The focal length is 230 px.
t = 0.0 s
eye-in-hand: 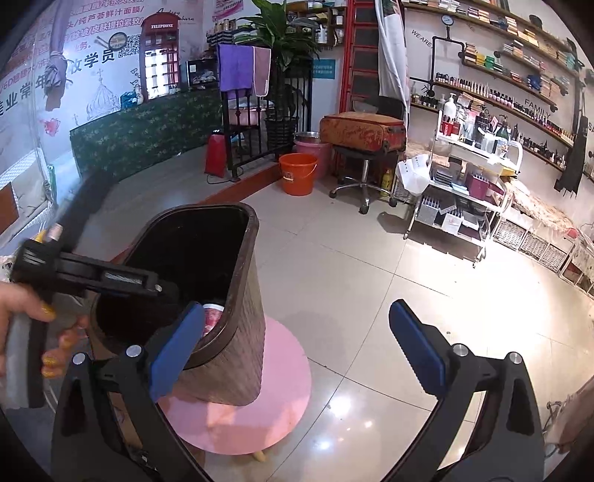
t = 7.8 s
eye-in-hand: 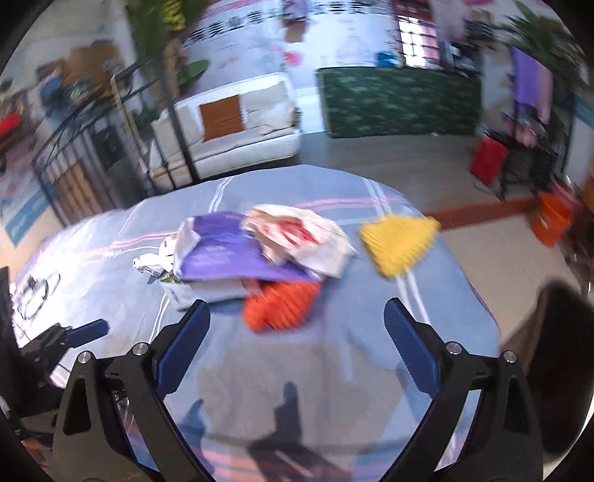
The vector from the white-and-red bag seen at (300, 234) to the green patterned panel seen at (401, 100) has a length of 2.29 metres.
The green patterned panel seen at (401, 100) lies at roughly 1.77 metres from the camera.
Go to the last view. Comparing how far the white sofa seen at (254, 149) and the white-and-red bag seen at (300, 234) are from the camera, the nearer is the white-and-red bag.
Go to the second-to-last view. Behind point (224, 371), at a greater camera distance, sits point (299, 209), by 1.27 metres.
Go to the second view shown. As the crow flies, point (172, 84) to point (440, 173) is 2.46 metres.
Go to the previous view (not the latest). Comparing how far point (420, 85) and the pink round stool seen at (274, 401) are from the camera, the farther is point (420, 85).
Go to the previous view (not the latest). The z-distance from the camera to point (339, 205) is 1.56 metres.
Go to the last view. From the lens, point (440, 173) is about 1.32 metres away.
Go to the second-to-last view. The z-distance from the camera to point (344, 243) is 1.23 metres.
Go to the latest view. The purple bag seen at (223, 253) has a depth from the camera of 0.23 metres.
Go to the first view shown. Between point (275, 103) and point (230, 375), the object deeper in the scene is point (275, 103).
